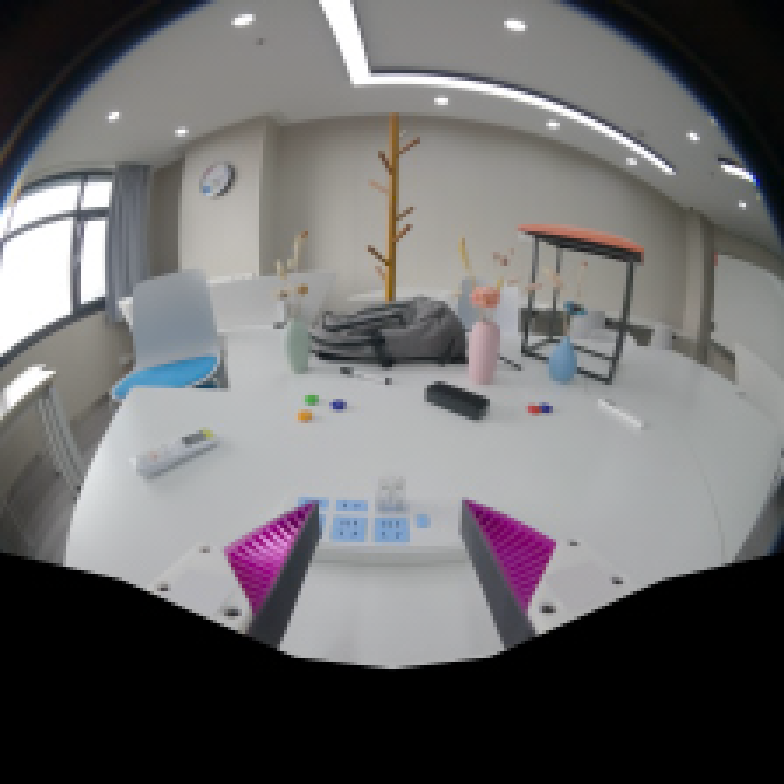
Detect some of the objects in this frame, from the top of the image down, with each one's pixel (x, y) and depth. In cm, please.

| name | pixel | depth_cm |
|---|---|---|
| blue white chair | [463, 306] | 177.0 |
| blue white chair | [173, 320] | 103.5 |
| gray backpack | [418, 327] | 85.1 |
| pink vase | [484, 341] | 72.0 |
| green vase | [295, 344] | 76.7 |
| blue vase | [565, 358] | 76.0 |
| white remote control | [159, 460] | 37.0 |
| white power strip | [351, 526] | 30.4 |

